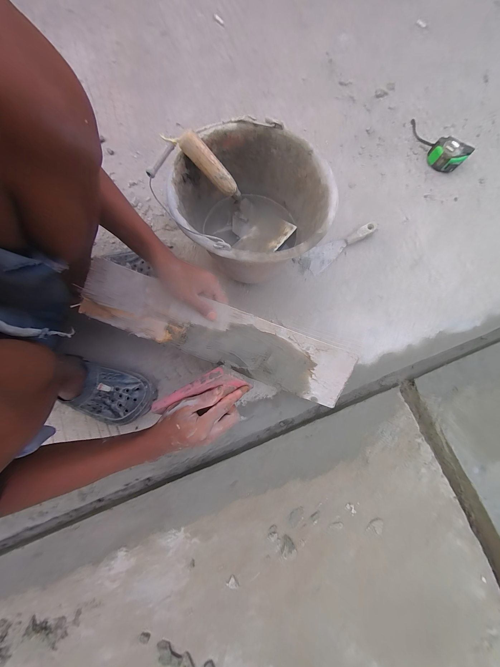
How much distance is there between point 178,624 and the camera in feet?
1.265

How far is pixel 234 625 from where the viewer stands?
15.26 inches

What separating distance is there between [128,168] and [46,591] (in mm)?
950

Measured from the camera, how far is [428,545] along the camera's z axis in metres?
0.412

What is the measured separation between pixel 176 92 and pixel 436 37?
0.918m

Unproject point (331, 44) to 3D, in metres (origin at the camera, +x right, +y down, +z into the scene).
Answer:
(0.263, -0.937, 0.695)

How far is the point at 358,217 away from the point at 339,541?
0.741 m

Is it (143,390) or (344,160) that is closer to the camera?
(143,390)

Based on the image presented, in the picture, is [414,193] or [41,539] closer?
[41,539]

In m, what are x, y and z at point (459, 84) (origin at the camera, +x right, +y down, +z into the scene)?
(0.681, -0.809, 0.698)

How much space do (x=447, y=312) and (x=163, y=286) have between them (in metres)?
0.676

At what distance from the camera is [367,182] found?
0.606m

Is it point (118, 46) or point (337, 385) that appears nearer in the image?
point (337, 385)

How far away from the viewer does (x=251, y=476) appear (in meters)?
0.447

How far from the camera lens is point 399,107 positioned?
2.186 feet

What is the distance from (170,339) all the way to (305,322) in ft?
1.037

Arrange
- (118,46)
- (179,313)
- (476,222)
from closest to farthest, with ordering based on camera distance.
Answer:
(179,313), (476,222), (118,46)

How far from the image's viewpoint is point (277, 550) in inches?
16.25

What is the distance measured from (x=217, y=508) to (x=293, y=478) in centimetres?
16.6

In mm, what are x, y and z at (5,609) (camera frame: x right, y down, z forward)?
(-452, 508, 396)

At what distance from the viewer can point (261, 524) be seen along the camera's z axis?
0.424 metres

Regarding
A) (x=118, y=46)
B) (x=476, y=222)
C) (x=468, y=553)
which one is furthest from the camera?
(x=118, y=46)

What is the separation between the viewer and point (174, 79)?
64.9 centimetres
